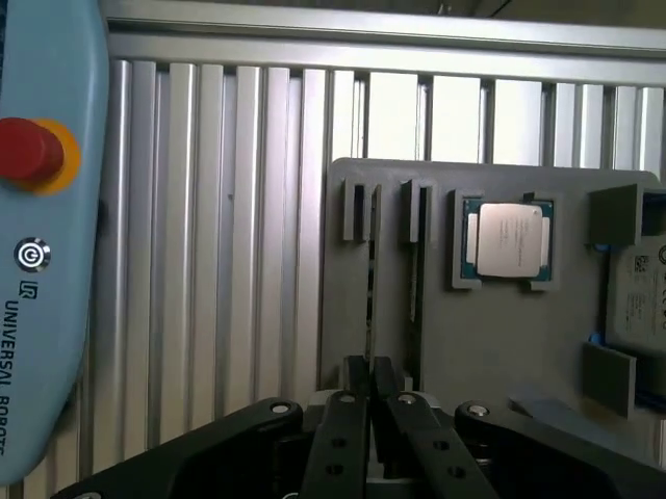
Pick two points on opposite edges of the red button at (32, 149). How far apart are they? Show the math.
Real size ≈ 2.7 cm
Endpoints: (32, 122), (32, 181)
Size in the image = 181 - 122 = 59 px
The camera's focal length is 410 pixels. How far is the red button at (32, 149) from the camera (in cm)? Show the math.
Distance from the camera = focal length * real size / size in the image = 410 * 2.7 / 59 = 18.8 cm
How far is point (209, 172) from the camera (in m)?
0.248
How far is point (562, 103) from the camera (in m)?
0.257
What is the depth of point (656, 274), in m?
0.212
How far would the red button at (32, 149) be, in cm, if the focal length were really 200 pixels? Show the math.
Distance from the camera = focal length * real size / size in the image = 200 * 2.7 / 59 = 9.2 cm
